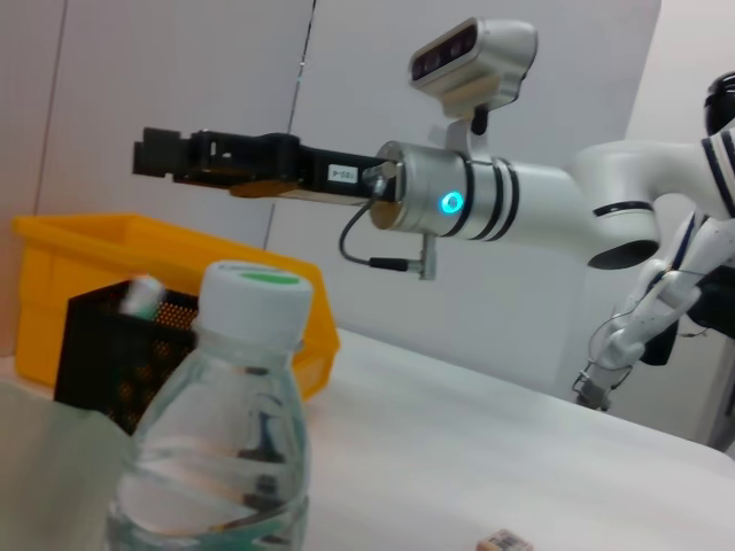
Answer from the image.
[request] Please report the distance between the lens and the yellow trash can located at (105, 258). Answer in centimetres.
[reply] 47.9 centimetres
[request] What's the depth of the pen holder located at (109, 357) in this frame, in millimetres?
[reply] 379 millimetres
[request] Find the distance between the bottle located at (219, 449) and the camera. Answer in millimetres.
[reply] 189 millimetres
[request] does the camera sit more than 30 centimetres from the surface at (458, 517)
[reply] yes
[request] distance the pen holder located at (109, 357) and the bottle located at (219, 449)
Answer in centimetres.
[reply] 21.3 centimetres
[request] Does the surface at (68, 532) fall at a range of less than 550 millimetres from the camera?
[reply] yes
